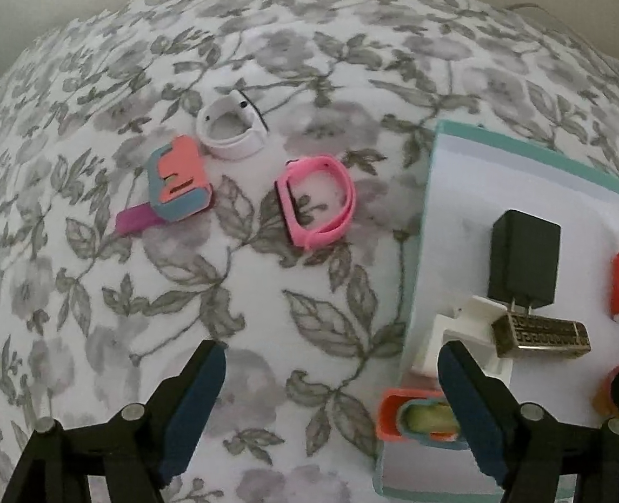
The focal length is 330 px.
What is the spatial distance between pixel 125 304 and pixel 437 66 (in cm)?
32.4

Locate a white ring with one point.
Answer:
(231, 127)

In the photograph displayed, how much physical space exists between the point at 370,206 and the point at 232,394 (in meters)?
0.146

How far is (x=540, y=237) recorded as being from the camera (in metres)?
0.162

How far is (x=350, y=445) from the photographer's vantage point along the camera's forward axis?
16.4 centimetres

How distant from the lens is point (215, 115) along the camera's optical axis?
24.8 cm

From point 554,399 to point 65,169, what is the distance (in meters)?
0.447

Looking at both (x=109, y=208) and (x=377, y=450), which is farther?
(x=109, y=208)

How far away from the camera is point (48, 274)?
220 mm

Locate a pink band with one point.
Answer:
[317, 200]

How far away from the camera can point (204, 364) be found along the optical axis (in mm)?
93

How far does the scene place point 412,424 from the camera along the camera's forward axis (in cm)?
10.9

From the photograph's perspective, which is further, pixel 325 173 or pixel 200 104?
pixel 200 104

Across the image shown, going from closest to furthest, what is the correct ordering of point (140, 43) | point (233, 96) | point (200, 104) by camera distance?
point (233, 96) < point (200, 104) < point (140, 43)

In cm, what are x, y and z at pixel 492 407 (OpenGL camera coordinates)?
(4.6, -4.0, -6.8)

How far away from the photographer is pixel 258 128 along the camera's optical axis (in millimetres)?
220

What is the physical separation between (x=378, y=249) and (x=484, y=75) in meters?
0.209

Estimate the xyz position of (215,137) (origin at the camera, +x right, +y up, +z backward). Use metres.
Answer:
(-0.075, 0.090, -0.245)

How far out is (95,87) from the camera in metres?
0.303
